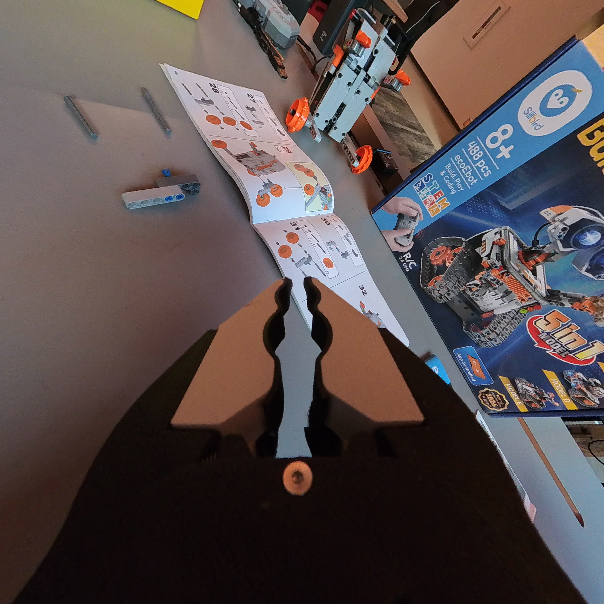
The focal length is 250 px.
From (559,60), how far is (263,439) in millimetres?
381

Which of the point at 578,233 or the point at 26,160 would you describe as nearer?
the point at 26,160

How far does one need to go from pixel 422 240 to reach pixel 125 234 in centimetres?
31.8

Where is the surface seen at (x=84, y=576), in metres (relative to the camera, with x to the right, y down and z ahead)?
(-0.034, 0.042, 0.039)

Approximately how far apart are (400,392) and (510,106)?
0.318m

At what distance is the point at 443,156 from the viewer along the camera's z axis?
0.288 meters

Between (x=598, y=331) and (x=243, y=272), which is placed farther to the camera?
(x=598, y=331)

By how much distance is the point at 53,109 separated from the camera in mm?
171

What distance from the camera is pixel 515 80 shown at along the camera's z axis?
4742 millimetres

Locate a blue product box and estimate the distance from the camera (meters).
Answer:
[509,245], 0.268 meters

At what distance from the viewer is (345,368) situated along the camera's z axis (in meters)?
0.079

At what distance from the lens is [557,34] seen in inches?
171.41

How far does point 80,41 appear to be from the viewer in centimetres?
20.4

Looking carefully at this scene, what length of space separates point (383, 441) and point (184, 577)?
0.146 ft

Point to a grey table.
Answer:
[81, 278]

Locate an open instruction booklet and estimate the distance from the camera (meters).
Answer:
[278, 196], 0.245 meters

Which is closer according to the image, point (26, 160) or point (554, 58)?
point (26, 160)

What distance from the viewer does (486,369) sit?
1.039 feet

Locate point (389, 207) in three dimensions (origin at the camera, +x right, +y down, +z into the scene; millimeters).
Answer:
(120, -129, 347)

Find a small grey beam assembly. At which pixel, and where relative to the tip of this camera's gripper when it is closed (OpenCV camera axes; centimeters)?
[160,192], offset (-9.9, -6.4, 2.7)

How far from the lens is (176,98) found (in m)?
0.240
